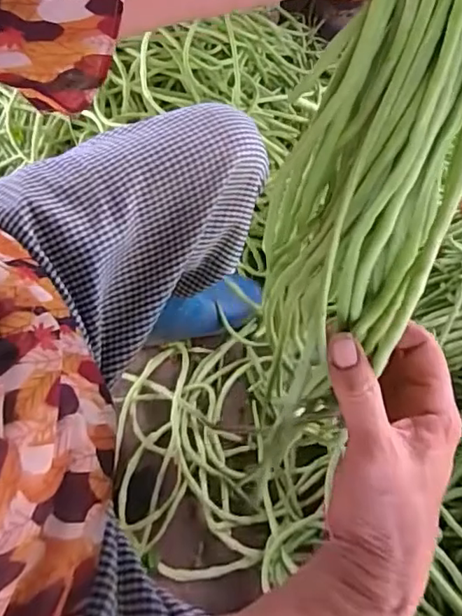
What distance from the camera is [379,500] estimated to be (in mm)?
291

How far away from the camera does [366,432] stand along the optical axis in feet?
0.96

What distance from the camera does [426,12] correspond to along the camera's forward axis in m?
0.21

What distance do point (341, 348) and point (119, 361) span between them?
0.738 feet

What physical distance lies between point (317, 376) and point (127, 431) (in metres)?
0.52

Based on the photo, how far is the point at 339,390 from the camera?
29.7 cm

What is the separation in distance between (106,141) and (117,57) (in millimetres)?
383

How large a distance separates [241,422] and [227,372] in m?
0.07

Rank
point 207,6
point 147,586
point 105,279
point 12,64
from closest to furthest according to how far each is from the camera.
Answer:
point 207,6, point 12,64, point 147,586, point 105,279

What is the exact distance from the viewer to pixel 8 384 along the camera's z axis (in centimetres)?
29.7

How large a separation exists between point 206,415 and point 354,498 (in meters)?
0.51

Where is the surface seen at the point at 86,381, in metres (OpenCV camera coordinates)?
(-0.090, 0.040, 0.361)

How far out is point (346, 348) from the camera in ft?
0.97

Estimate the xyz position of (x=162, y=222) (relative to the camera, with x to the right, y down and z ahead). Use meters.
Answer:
(-0.056, -0.073, 0.446)

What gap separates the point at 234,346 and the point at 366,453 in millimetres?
536

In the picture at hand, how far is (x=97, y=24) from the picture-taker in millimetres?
263

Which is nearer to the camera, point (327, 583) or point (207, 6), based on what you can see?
point (207, 6)

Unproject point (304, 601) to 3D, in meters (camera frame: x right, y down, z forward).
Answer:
(0.035, 0.131, 0.304)

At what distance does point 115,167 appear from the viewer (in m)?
0.44

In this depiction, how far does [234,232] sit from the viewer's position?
50.1cm

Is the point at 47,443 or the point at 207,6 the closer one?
the point at 207,6

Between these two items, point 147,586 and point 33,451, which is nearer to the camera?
point 33,451

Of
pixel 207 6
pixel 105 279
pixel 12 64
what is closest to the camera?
pixel 207 6
